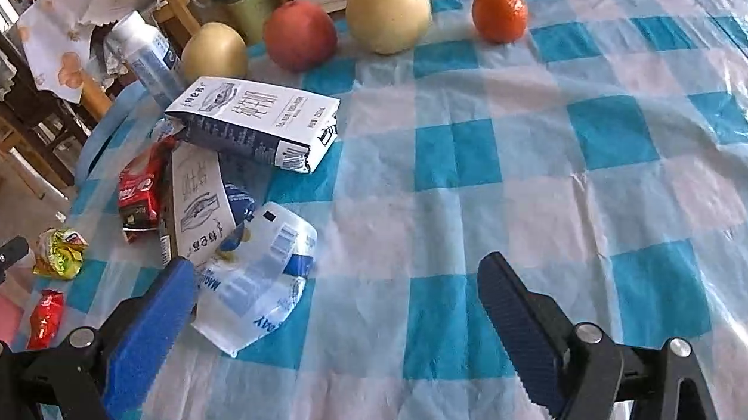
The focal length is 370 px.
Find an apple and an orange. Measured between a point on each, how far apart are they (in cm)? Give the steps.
Apple: pixel (300, 35), depth ≈ 33.7 cm
Orange: pixel (500, 14), depth ≈ 26.9 cm
Gap in the image plane ≈ 17.2 cm
Depth gap = 33.7 − 26.9 = 6.8 cm
Distance = √(gap in the image plane² + depth gap²) = √(17.2² + 6.8²) = 18.5 cm
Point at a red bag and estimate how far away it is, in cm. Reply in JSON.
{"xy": [140, 182], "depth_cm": 29.5}
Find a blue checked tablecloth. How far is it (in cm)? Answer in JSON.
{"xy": [605, 132], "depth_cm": 19.4}
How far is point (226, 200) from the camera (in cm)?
24.0
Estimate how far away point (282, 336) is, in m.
0.190
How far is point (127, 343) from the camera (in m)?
0.067
